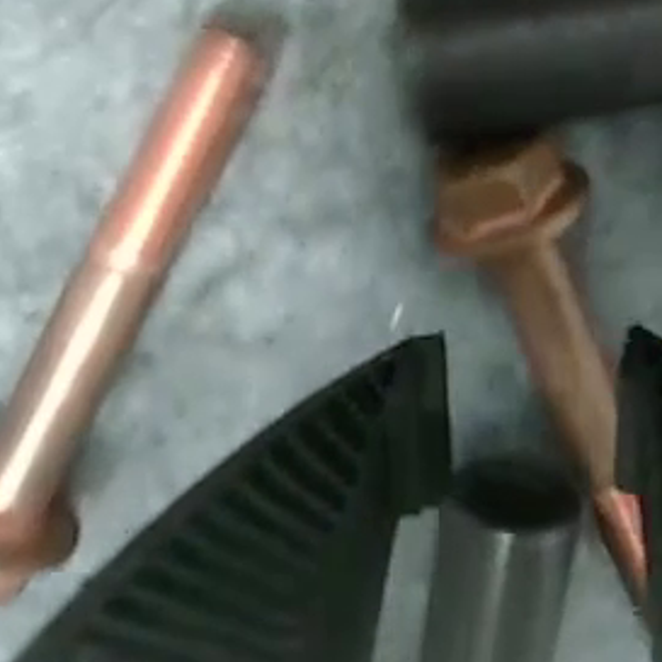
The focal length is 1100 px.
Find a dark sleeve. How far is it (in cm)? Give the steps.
Position in the image: (498, 585)
Endpoints: (429, 593), (564, 613)
Size in pixels = sqrt((564 - 429)**2 + (613 - 593)**2) = 136 px
Actual size ~ 1.7 cm
Depth = focal length * actual size / size in pixels = 1100 * 1.7 / 136 = 13.8 cm
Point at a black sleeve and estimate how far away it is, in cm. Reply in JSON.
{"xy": [566, 40], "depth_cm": 11.4}
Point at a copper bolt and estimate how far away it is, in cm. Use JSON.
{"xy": [554, 306], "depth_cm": 12.6}
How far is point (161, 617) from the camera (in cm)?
8.5
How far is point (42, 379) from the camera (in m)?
0.130
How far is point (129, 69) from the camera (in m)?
0.128
